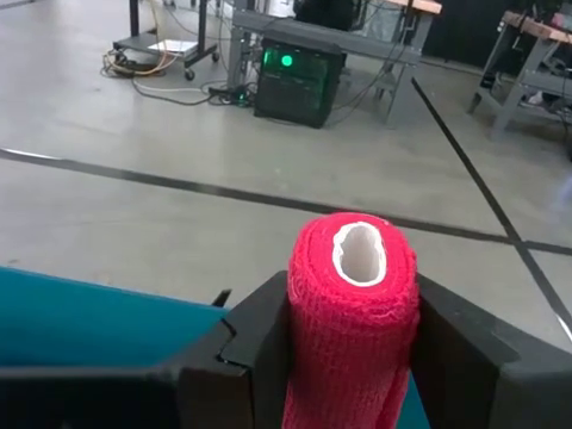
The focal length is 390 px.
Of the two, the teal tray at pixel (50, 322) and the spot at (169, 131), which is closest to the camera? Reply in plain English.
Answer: Measured from the camera, the closer of the teal tray at pixel (50, 322) and the spot at (169, 131) is the teal tray at pixel (50, 322).
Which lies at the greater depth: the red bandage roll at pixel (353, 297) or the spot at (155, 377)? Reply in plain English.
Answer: From the camera's viewpoint, the farther of the red bandage roll at pixel (353, 297) and the spot at (155, 377) is the red bandage roll at pixel (353, 297).
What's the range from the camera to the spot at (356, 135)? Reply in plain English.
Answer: From the lens, the spot at (356, 135) is about 2.53 m away.
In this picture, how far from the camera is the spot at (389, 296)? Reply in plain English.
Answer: Seen from the camera, the spot at (389, 296) lies at a depth of 0.08 m.
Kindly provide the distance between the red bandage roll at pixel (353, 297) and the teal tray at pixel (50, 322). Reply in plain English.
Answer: The distance separating the red bandage roll at pixel (353, 297) and the teal tray at pixel (50, 322) is roughly 0.13 m.
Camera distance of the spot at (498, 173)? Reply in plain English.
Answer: From the viewpoint of this photo, the spot at (498, 173) is 2.44 m away.
